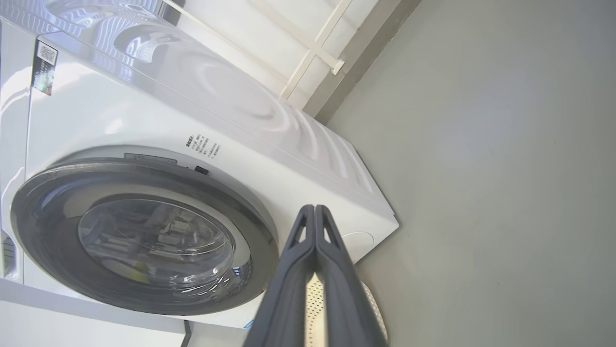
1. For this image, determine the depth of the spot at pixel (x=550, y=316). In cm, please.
27.6 centimetres
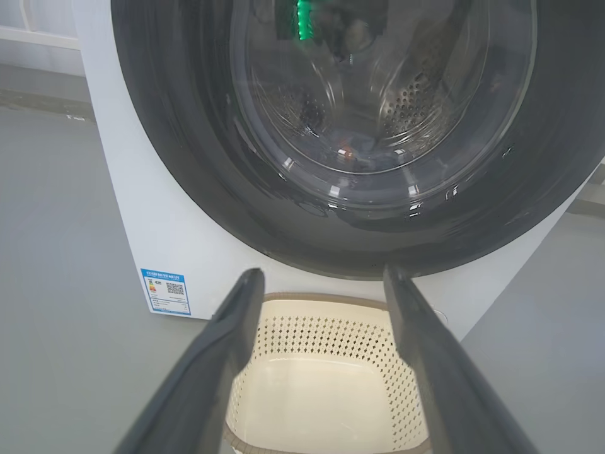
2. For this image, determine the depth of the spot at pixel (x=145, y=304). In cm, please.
57.8 centimetres
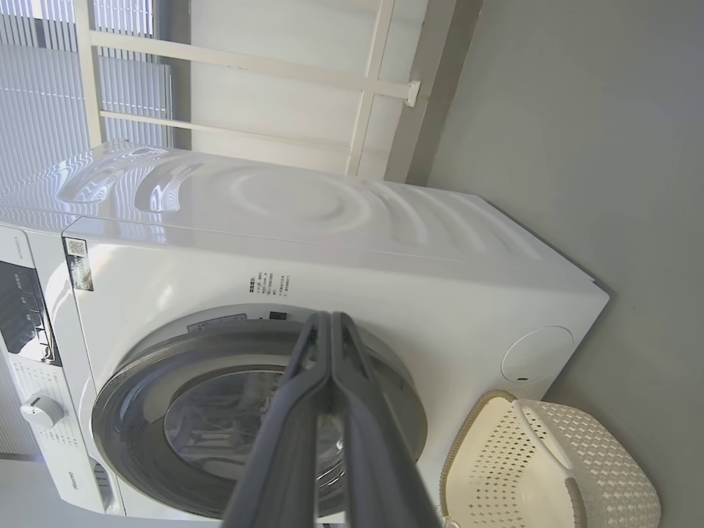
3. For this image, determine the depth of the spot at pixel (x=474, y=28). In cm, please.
87.1 centimetres
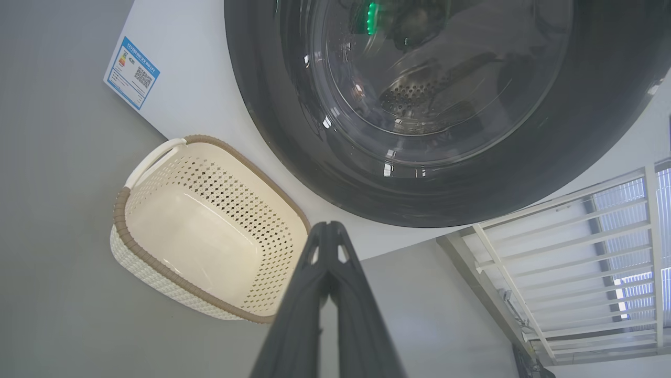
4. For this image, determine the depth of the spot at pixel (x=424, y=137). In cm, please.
35.8 centimetres
